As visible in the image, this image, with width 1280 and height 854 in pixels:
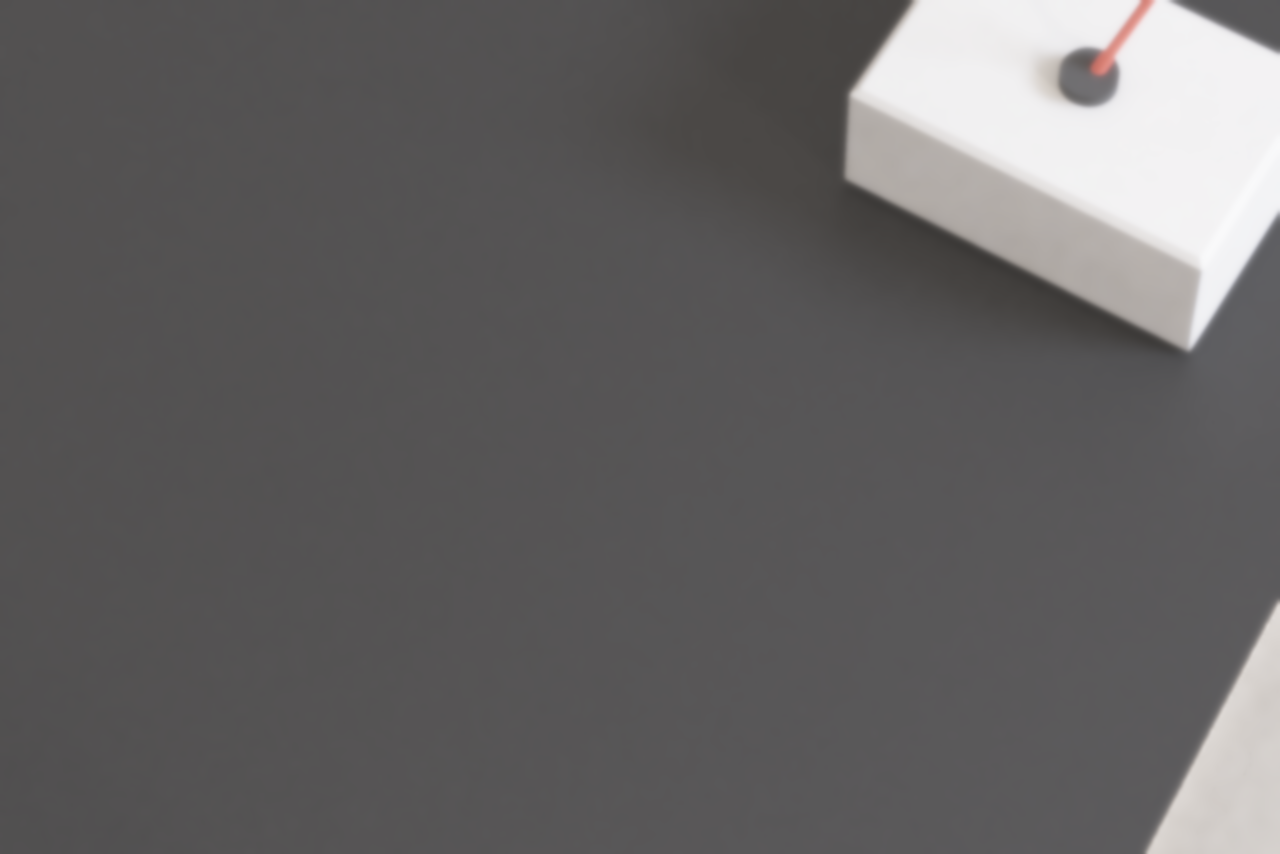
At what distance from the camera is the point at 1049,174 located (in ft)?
4.195

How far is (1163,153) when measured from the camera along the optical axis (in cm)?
128.1

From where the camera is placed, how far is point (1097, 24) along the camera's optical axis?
130.1 centimetres

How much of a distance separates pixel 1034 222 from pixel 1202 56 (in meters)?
0.062

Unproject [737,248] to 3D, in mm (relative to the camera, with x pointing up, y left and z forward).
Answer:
(47, -26, 1321)

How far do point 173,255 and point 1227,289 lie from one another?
27.9cm

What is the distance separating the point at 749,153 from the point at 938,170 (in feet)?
0.200

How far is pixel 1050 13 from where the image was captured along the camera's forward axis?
1.303m

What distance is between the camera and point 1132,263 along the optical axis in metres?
1.283

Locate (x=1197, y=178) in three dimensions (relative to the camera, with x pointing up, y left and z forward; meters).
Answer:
(0.064, -0.143, 1.278)

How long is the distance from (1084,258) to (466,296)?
6.42 inches

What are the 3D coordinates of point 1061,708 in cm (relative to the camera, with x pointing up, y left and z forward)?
(-7.1, -10.6, 125.4)

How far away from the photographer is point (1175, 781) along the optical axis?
4.082 feet

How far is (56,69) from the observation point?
135.0cm

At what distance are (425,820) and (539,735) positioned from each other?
0.037 meters

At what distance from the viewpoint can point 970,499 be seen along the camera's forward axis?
1284mm

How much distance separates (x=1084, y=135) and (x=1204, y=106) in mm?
33

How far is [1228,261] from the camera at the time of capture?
1293 mm
